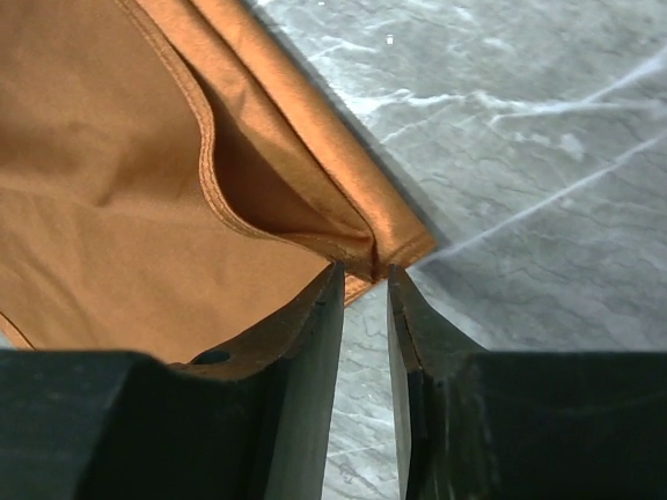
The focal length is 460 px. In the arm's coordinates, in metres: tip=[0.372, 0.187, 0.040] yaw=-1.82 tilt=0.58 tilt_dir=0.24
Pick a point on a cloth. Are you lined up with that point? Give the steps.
Cloth: pixel (183, 181)
Spot straight below the gripper: (379, 254)
Offset right in the picture ≈ -0.084 m
Offset up in the picture ≈ 0.020 m
Picture right, in the arm's axes = (cos(yaw), sin(yaw)) = (cos(-1.82), sin(-1.82)) = (-0.247, -0.969)
Picture up, in the arm's axes = (-sin(yaw), cos(yaw)) = (0.969, -0.247)
Move = offset right × picture right + offset up × picture up = -0.084 × (-0.247, -0.969) + 0.020 × (0.969, -0.247) = (0.040, 0.076) m
New position = tip + move = (0.372, 0.187) + (0.040, 0.076) = (0.412, 0.263) m
Length of the move = √(0.040² + 0.076²) = 0.086 m
Lined up (within 0.02 m)? 0.086 ≥ 0.02, so no
